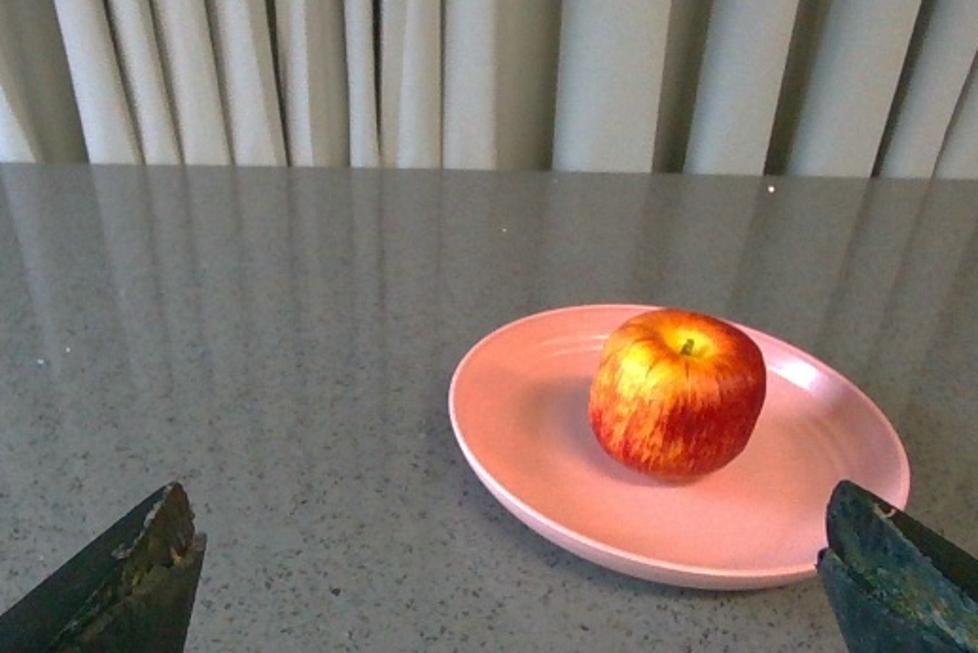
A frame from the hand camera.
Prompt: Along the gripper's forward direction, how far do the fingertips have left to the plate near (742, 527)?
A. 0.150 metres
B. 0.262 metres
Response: A

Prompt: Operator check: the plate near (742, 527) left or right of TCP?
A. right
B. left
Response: A

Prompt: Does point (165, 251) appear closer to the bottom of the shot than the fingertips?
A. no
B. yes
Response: A

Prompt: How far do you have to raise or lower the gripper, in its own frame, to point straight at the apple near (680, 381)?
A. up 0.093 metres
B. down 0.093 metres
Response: B

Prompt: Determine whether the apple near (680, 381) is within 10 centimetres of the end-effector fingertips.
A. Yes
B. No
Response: B

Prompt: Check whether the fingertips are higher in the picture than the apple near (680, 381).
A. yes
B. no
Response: B

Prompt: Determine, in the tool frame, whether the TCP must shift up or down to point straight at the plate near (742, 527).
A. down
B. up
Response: A

